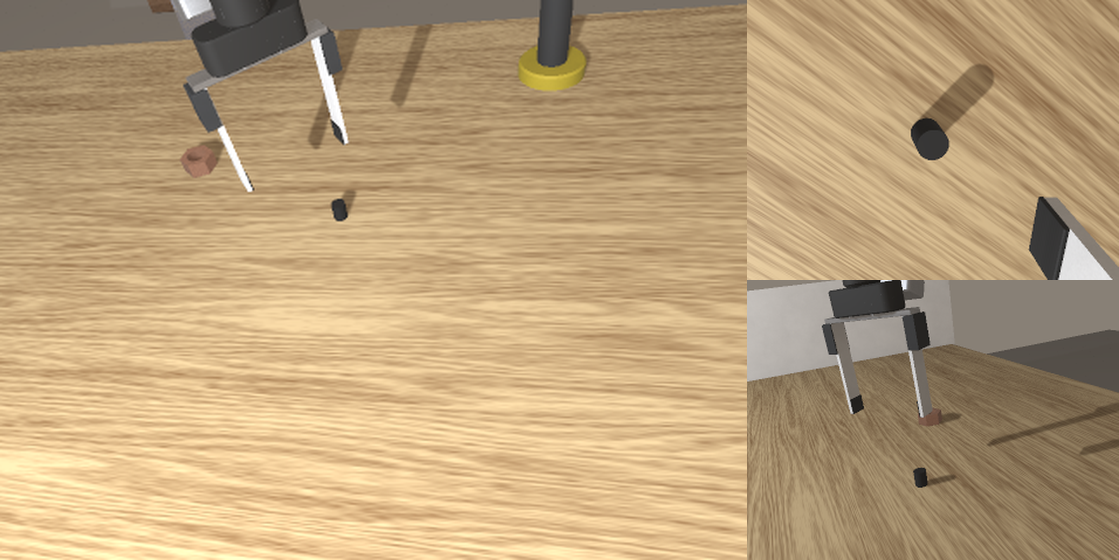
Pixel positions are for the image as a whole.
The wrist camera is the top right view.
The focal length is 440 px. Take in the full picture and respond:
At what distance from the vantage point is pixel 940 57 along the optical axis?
0.773ft

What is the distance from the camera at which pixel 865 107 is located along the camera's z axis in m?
0.236

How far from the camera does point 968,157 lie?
259 mm

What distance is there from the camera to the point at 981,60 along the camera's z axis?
24.1 cm

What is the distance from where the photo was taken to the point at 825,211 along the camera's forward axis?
252mm

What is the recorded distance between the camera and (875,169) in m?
0.249

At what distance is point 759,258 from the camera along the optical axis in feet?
0.831

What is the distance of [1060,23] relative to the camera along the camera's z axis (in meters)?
0.243
